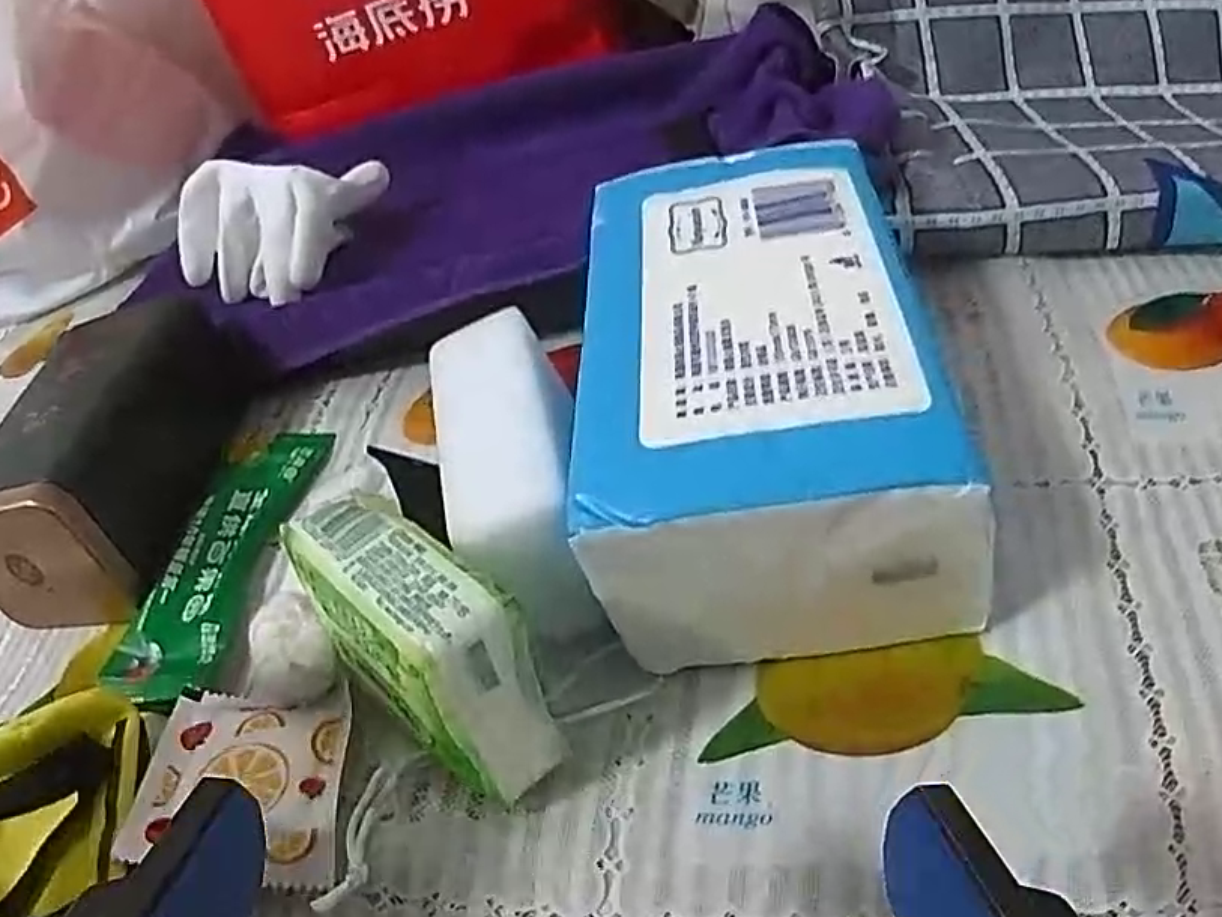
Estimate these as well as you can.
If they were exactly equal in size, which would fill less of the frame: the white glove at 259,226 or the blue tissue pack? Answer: the white glove
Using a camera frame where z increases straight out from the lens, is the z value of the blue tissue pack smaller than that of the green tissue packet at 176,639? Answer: yes
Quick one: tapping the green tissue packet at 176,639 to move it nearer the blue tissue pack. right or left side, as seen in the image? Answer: left
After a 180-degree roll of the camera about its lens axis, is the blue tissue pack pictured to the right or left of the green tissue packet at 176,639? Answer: left
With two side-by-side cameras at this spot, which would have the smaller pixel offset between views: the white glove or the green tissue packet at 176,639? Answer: the white glove
